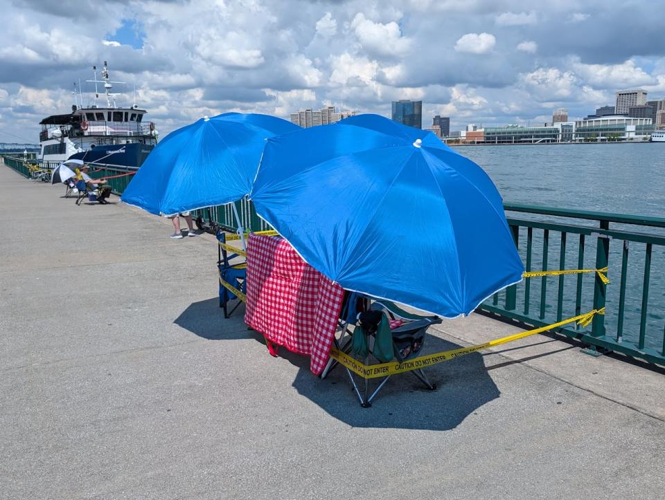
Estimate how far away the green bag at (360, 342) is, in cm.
409.8
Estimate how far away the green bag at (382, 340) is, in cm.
407.4
